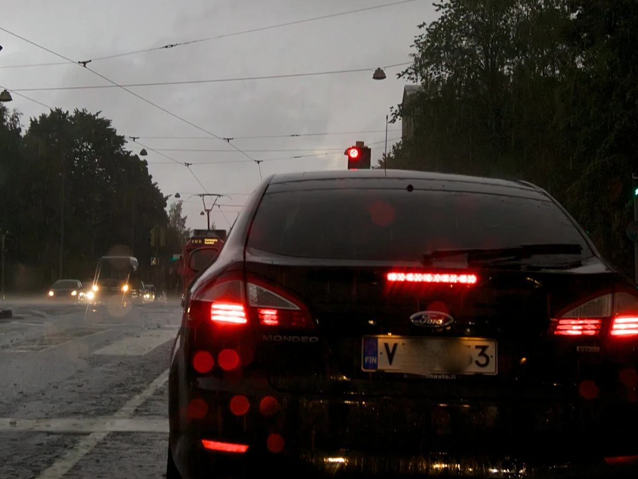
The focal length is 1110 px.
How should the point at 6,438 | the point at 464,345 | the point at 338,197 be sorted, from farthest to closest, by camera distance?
1. the point at 6,438
2. the point at 338,197
3. the point at 464,345

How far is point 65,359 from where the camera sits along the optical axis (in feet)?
38.8

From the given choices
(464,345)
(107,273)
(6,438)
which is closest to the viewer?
(464,345)

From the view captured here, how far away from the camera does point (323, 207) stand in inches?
181

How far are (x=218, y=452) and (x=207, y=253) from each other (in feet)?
6.06

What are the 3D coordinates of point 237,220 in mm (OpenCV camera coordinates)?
(-351, -81, 4804)

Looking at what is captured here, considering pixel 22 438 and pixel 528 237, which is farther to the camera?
pixel 22 438

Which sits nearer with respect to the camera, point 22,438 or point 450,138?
point 22,438

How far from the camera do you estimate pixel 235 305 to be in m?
3.93

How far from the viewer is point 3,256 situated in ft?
191

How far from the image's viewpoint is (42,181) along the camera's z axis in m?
75.4

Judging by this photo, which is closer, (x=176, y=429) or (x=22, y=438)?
(x=176, y=429)

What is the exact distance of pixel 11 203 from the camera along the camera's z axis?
73249 mm

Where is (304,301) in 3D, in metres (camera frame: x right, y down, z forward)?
(-0.05, 0.21, 3.86)

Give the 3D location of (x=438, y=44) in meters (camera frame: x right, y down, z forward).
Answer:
(5.65, -9.27, 53.64)

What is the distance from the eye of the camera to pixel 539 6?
49489 millimetres

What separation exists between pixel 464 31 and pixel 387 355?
50.8m

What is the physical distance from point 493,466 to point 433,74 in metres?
50.8

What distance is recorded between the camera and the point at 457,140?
51.5 metres

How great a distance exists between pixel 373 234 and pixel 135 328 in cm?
1371

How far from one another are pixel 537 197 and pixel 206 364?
6.31 feet

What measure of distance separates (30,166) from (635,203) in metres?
51.4

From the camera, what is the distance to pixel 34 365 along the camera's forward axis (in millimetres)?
11111
